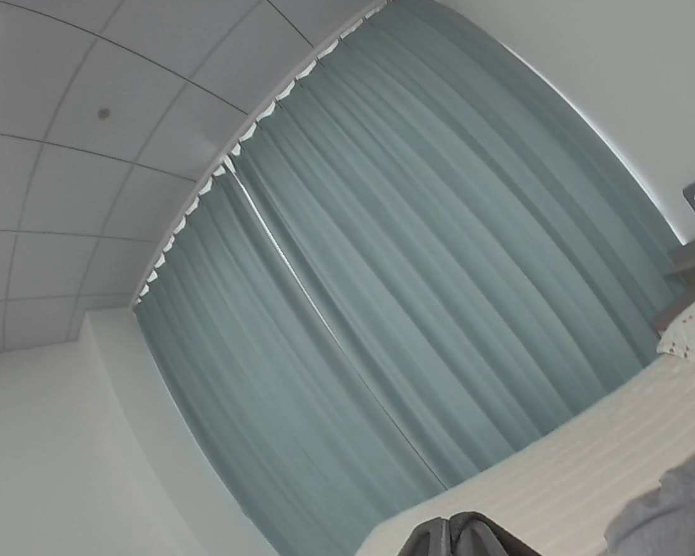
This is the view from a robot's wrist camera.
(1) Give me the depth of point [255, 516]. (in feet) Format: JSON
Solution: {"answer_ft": 7.0}
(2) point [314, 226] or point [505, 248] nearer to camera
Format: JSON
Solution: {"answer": "point [505, 248]"}
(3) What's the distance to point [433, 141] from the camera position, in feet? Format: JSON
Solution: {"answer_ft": 5.4}
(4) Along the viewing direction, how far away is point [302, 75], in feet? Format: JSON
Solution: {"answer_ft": 7.0}
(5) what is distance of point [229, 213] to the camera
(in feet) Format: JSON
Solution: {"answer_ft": 7.6}
